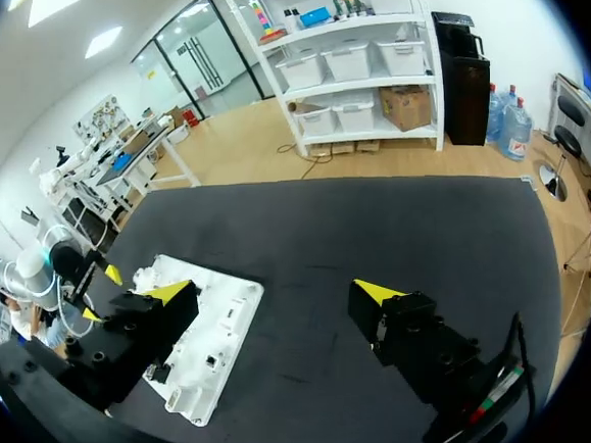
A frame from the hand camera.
Estimate, in the real 3D scene, the distance from the board at x=228, y=312 to the surface at x=401, y=273. Reply in plain English.
From the board at x=228, y=312 to the surface at x=401, y=273 it is 0.233 m.
Camera-wise, the surface at x=424, y=133 or the board at x=228, y=312, which is closer? Reply in plain English.
Of the surface at x=424, y=133 and the board at x=228, y=312, the one in front from the camera's view is the board at x=228, y=312.
Is it the surface at x=244, y=53 or the surface at x=425, y=195 that's closer to the camera? Reply in plain English.
Comparing the surface at x=244, y=53 and the surface at x=425, y=195, the smaller distance from the camera belongs to the surface at x=425, y=195.
what's the gap in depth from the surface at x=401, y=273 to the surface at x=301, y=222
Reply in plain English.
The surface at x=301, y=222 sits deeper in the scene than the surface at x=401, y=273, by 0.114 m.
How far away does the surface at x=277, y=50 sit from the point where this was shot? Reply in plain English.
The estimated depth of the surface at x=277, y=50 from the camera is 1.648 m.
